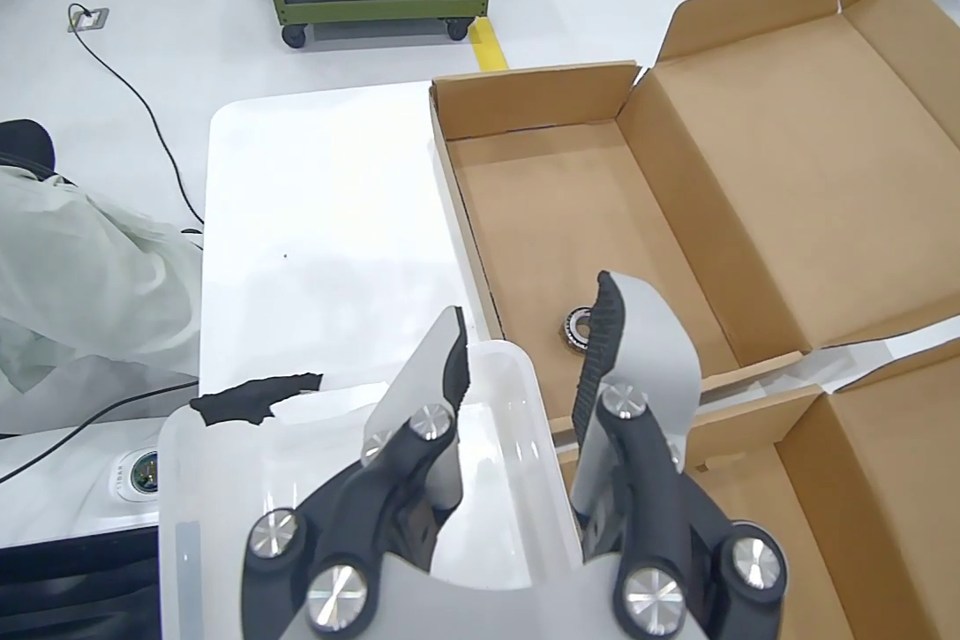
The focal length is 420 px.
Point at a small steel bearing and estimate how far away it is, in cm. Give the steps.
Location: (573, 318)
Edges: (574, 349), (577, 307)
Size in the image = √((577 - 574)² + (349 - 307)²) = 42 px
Real size ≈ 3.4 cm
Depth = focal length · real size / size in the image = 420 · 3.4 / 42 = 34.0 cm
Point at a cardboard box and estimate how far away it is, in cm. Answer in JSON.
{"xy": [821, 166], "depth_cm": 34.3}
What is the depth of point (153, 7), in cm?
129.6
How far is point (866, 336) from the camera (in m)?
0.283
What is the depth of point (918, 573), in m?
0.235
